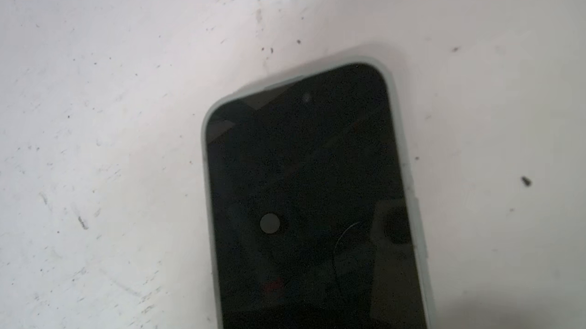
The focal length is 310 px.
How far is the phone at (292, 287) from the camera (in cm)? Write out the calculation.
Real size ~ 6.9 cm
Opposite edges: (218, 298), (417, 269)
Size in pixels = sqrt((417 - 218)**2 + (298 - 269)**2) = 201 px
Distance from the camera = focal length * real size / size in pixels = 310 * 6.9 / 201 = 10.6 cm
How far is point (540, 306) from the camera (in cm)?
9.3
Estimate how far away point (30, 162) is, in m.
0.17
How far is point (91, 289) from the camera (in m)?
0.15
